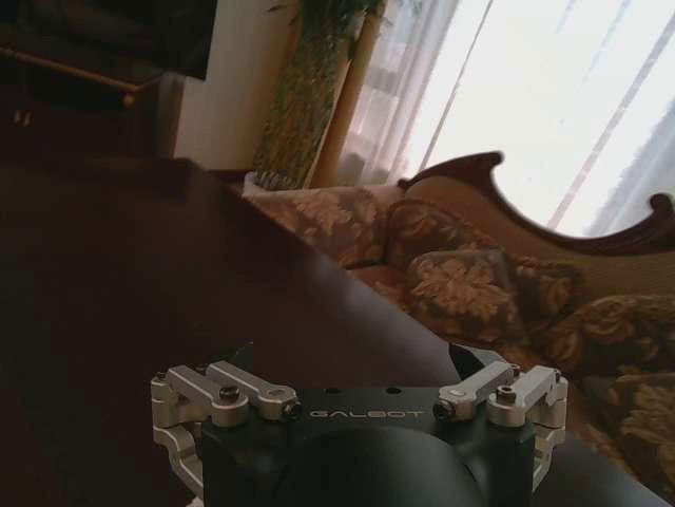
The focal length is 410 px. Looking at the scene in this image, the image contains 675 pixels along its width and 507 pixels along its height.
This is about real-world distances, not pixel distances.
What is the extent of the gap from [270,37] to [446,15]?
1.061 m

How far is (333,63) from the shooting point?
192.1 cm

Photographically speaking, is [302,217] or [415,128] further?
[415,128]

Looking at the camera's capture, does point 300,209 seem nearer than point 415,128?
Yes

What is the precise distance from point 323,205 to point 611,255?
984 millimetres

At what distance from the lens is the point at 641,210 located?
5.774 ft

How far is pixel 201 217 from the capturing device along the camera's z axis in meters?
0.596

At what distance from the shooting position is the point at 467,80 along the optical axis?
2.138 meters

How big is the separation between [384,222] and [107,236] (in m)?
1.182

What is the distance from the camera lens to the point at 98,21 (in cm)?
193.5

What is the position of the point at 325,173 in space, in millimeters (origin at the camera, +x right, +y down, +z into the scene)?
(-47, -546, 2748)

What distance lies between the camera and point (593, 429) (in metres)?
1.020

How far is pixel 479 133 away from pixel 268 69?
1404 mm

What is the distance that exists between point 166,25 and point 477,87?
1.576 m

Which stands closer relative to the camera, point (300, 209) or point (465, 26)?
point (300, 209)

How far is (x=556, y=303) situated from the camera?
130.5 cm

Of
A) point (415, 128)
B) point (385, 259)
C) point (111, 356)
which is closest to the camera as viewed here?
point (111, 356)

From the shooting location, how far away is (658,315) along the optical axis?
112.5 cm

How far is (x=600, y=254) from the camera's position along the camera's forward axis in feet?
4.574

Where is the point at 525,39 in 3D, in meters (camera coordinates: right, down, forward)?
(0.917, -1.026, 1.939)

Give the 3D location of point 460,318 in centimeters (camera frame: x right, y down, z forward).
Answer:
(37.2, 18.2, 119.7)

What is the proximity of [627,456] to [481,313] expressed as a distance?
0.465 meters

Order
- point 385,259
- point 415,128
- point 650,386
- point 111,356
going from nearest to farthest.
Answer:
point 111,356, point 650,386, point 385,259, point 415,128
